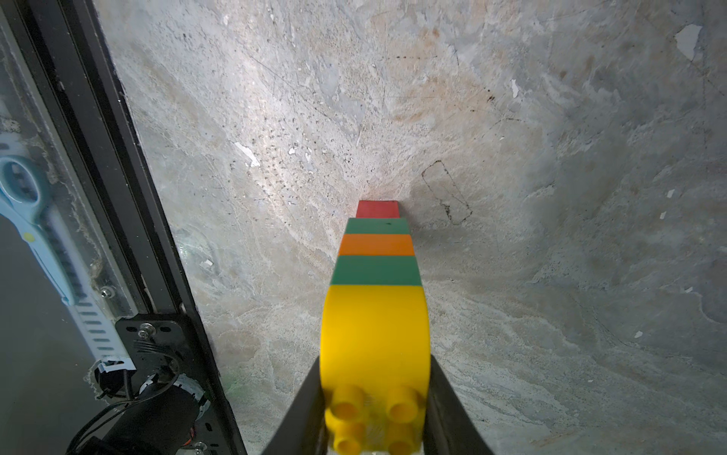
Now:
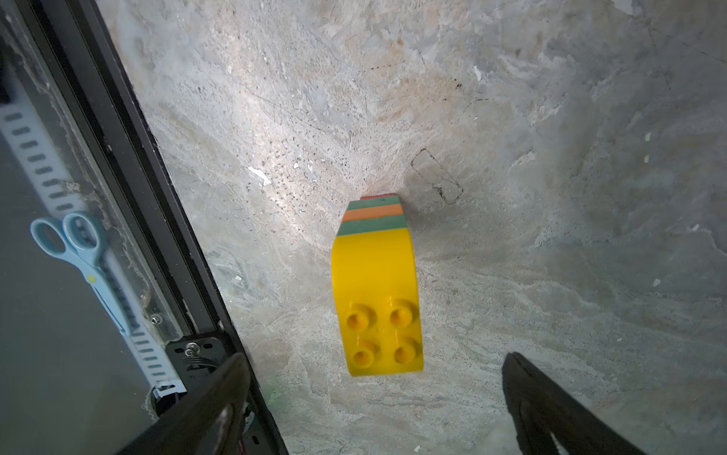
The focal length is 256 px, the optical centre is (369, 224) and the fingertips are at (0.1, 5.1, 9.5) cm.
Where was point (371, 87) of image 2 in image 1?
[393, 78]
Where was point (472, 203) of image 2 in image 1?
[478, 227]
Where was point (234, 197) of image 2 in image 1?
[214, 174]
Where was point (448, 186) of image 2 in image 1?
[457, 206]
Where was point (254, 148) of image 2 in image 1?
[245, 122]
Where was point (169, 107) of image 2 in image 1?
[143, 50]
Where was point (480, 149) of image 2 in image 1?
[499, 172]
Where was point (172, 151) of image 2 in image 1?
[143, 105]
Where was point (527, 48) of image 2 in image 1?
[574, 72]
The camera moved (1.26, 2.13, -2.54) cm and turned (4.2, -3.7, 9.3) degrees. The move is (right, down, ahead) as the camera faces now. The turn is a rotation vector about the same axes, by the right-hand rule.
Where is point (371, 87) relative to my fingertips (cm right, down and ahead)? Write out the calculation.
Match in image 1: (393, 78)
Lens distortion: small, but non-square pixels can throw off triangulation
Depth ≈ 21.3 cm
Right of the camera ≈ 0.1 cm
Down from the camera ≈ -10.6 cm
From the fingertips = (right, down, depth) − fingertips = (0.1, -10.6, 21.3) − (0.1, 5.1, 9.5) = (0.0, -15.7, 11.8) cm
Would the fingertips close on that exact spot? no
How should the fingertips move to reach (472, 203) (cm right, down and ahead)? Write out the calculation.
Match in image 1: (478, 227)
Lens distortion: small
Without the rotation = (478, 227) rotated by (-4.2, 3.7, -9.3) degrees = (499, 227)
Parallax in x = 499 − 472 = 27 px
Pixels from centre = 499 − 369 = 130 px
Depth = (focal length × move right − pixels from centre × move ahead) / parallax = (256 × 1.26 − 130 × (-2.54)) / 27 = (322.56 − (-330.2)) / 27 = 652.76 / 27 = 24.2 cm
Right of the camera = (x − centre x) × depth / focal length = (472 − 369) × 24.2 / 256 = 9.7 cm
Down from the camera = (y − centre y) × depth / focal length = (203 − 224) × 24.2 / 256 = -2.0 cm
From the fingertips = (right, down, depth) − fingertips = (9.7, -2.0, 24.2) − (0.1, 5.1, 9.5) = (9.6, -7.1, 14.7) cm
Would the fingertips close on that exact spot? no
